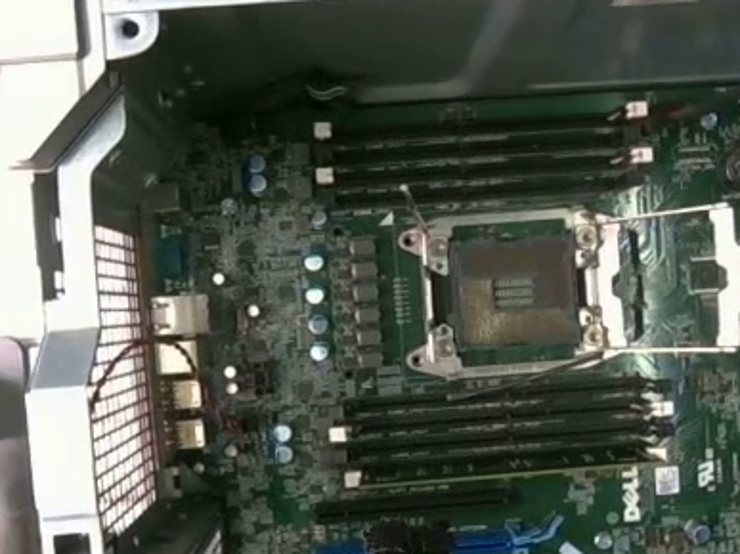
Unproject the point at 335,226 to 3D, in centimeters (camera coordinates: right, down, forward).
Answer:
(-1.6, -2.3, 35.2)

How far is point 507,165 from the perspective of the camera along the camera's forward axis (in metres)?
0.35

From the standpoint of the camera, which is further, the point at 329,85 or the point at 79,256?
the point at 329,85

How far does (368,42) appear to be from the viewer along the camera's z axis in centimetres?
28.2

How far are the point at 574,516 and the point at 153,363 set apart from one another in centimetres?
20.7

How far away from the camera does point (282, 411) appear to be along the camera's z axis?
0.35m

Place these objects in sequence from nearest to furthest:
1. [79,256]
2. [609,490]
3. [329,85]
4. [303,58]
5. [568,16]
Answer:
[79,256] < [568,16] < [303,58] < [329,85] < [609,490]

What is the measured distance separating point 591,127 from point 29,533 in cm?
33.4

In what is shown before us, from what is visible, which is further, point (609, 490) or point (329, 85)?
point (609, 490)

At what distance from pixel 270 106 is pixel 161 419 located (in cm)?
14.8

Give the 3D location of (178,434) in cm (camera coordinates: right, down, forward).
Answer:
(-8.5, 7.1, 33.3)

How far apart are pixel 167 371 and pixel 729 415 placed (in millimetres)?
262

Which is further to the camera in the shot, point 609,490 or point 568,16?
point 609,490

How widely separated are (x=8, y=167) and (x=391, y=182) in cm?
17.9

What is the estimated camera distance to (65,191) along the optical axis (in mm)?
217

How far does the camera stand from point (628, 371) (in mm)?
352

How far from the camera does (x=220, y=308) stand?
34.9 cm

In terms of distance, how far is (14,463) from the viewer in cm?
36.2

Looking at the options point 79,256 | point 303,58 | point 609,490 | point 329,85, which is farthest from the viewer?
point 609,490

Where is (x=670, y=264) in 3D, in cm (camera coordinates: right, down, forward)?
(14.2, -0.6, 35.7)

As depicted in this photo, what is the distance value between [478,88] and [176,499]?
22.8cm

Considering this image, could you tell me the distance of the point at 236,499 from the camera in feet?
1.14

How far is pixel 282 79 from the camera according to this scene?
0.32 m
